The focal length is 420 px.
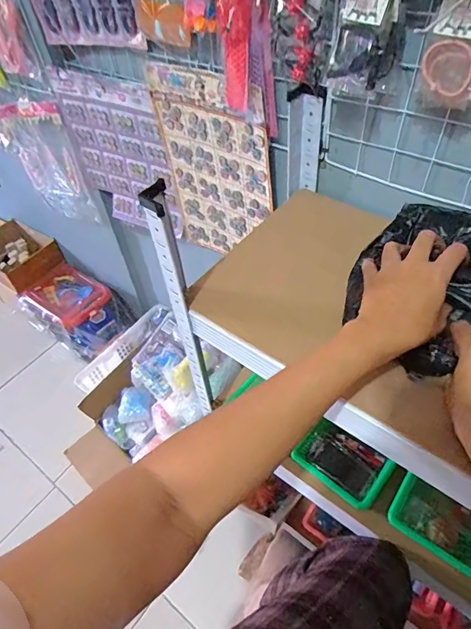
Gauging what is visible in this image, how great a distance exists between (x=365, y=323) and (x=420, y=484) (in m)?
0.379

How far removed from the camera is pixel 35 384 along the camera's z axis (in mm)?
1389

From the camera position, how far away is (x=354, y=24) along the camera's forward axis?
44.4cm

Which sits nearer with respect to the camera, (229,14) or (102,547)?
(102,547)

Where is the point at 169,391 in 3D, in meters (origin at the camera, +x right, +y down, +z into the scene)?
(-0.131, 0.153, 0.840)

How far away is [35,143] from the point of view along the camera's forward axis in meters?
1.022

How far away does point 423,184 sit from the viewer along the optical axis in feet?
1.816

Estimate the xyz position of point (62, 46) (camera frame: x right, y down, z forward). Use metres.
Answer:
(-0.325, -0.505, 0.794)

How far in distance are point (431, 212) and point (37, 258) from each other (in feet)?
4.355

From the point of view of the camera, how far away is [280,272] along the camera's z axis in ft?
2.169

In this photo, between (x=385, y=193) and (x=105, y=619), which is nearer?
(x=105, y=619)

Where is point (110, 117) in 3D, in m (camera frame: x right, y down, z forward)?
(-0.252, -0.398, 0.852)

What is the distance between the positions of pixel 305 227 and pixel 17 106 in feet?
2.440

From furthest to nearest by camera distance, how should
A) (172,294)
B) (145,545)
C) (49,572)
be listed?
1. (172,294)
2. (145,545)
3. (49,572)

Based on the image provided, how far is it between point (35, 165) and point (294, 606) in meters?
1.088

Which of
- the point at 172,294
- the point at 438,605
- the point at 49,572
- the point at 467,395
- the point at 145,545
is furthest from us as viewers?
the point at 438,605

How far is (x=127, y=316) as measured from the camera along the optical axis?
1.392m

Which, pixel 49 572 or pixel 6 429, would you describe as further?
pixel 6 429

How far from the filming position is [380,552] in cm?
56.7

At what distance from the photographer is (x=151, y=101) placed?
29.76 inches

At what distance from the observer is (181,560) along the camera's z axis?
0.312 m

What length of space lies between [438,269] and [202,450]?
0.266m

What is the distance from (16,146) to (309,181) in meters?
0.840
